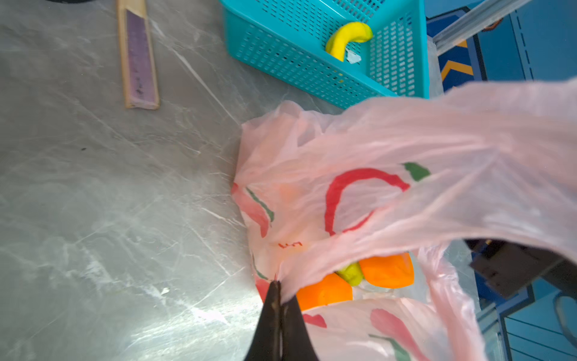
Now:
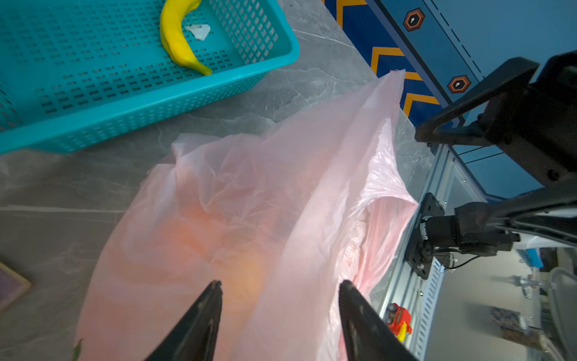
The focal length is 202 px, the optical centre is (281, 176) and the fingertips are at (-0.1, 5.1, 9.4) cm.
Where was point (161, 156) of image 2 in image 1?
[277, 106]
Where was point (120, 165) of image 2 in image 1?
[251, 90]
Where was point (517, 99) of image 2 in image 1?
out of view
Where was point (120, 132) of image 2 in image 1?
[274, 73]
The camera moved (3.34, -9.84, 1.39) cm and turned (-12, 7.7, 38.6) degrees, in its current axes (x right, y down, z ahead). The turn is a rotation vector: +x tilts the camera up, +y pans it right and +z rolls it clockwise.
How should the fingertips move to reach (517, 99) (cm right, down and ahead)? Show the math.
Same point in image 1: out of view, so can't triangulate
Depth by eye ≈ 15.7 cm
Right of the camera ≈ 18.4 cm
Down from the camera ≈ -5.6 cm
From the fingertips = (right, down, depth) − fingertips = (18.4, -5.6, 15.7) − (-0.1, 5.1, 9.4) = (18.5, -10.7, 6.3) cm
If I closed now, would that point be between the fingertips? no
